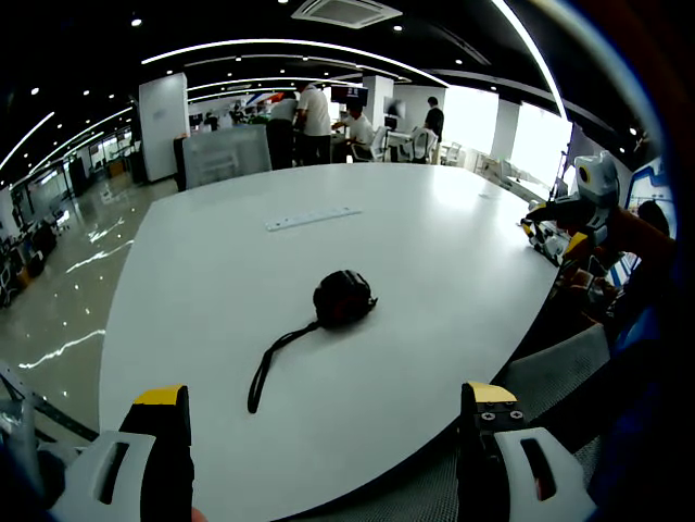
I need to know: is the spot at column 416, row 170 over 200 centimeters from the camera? No.
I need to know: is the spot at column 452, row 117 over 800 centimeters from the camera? No.
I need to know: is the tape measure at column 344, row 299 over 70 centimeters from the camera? No.
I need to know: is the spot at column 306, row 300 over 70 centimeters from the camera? No.
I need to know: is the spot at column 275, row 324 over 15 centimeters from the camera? Yes.
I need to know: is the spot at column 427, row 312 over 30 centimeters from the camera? Yes.
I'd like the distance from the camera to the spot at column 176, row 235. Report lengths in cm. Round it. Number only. 56
